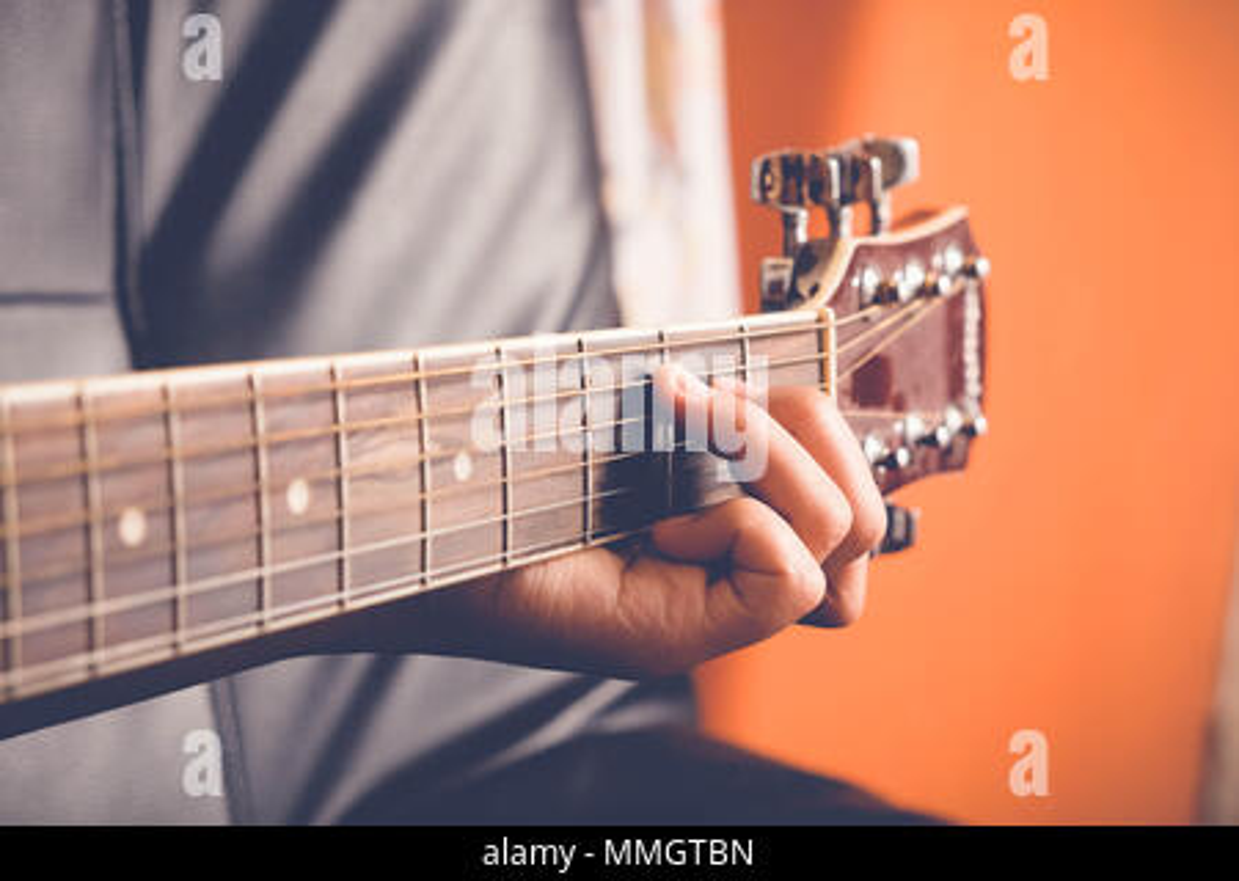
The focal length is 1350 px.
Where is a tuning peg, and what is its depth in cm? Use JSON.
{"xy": [786, 194], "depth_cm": 32.7}
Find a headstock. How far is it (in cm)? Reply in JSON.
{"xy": [885, 301], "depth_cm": 31.8}
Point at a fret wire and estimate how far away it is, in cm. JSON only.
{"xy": [92, 527], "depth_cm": 21.6}
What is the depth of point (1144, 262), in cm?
44.3
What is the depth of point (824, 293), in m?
0.307
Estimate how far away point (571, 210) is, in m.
0.437
